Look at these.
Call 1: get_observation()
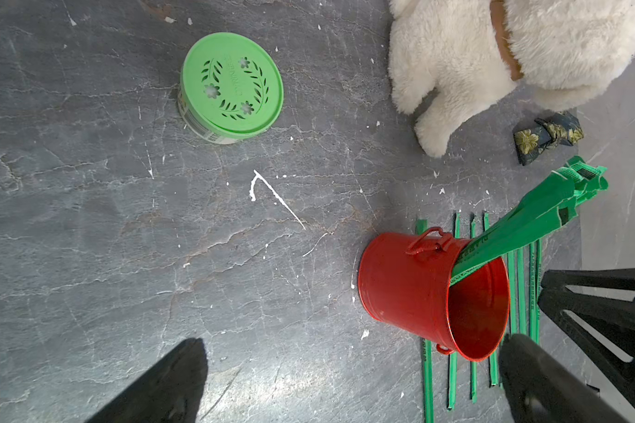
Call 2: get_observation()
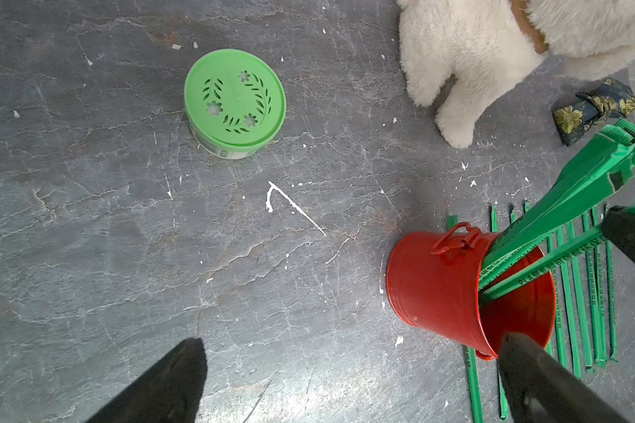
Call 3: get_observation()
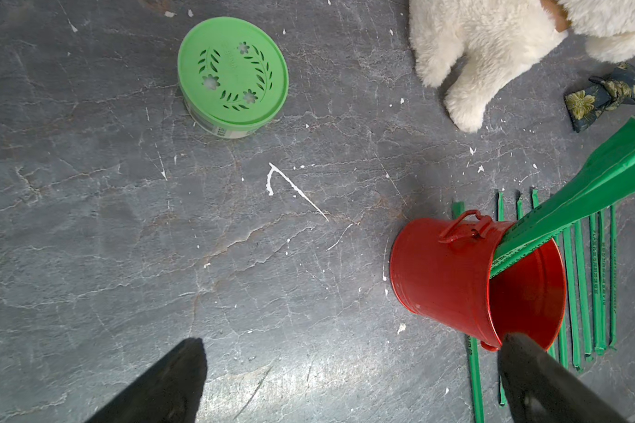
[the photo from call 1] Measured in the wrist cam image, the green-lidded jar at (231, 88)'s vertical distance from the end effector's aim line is 4.6 cm up.
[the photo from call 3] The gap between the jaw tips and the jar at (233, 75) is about 17.2 cm.
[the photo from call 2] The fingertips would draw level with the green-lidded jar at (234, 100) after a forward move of 15.4 cm.
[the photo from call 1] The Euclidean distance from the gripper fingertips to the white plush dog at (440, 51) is 29.9 cm.
